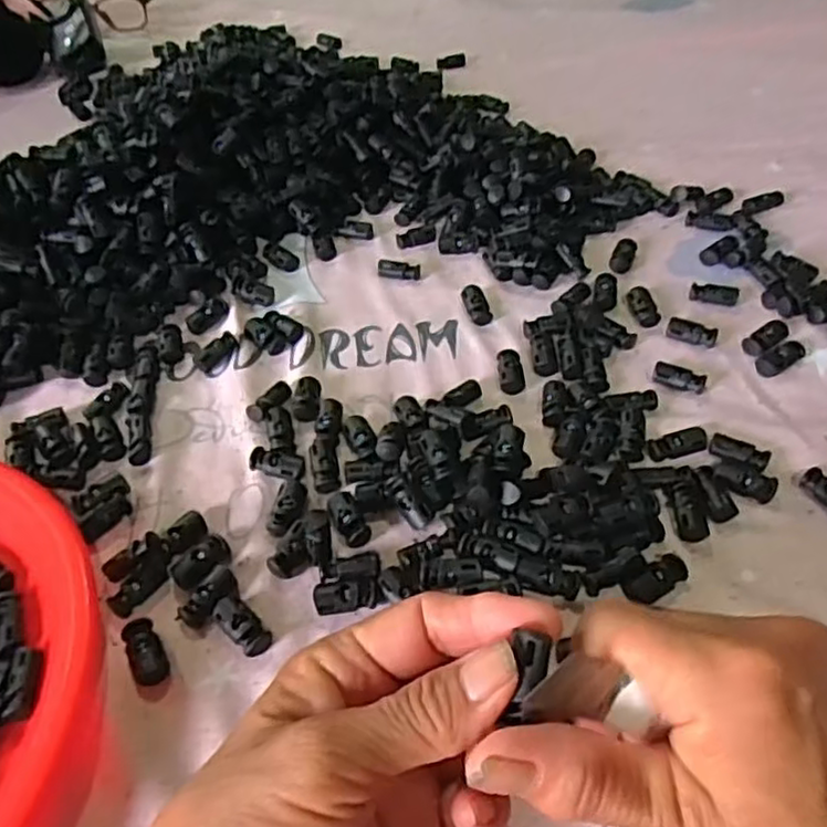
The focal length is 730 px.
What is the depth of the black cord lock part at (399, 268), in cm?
47.5
